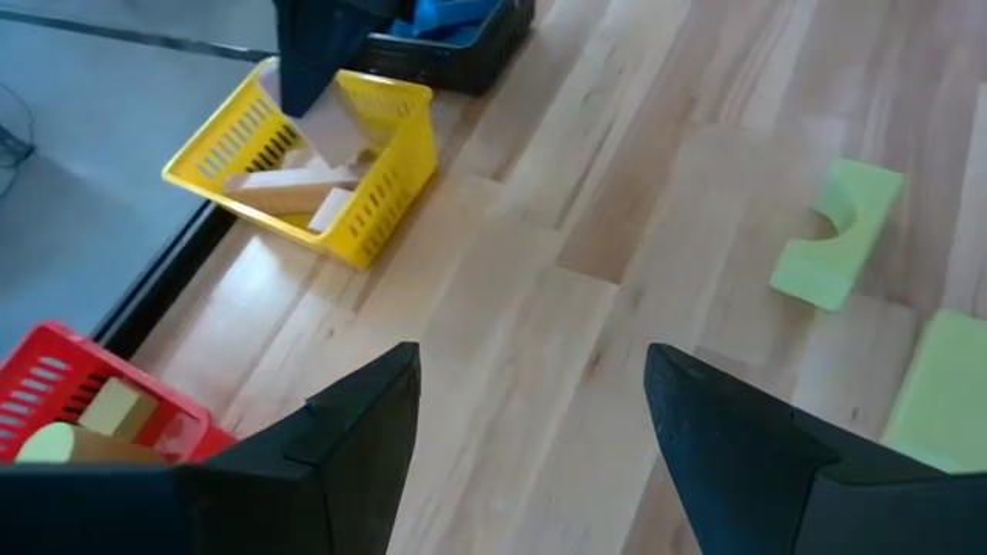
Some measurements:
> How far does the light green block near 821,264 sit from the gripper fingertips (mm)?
163
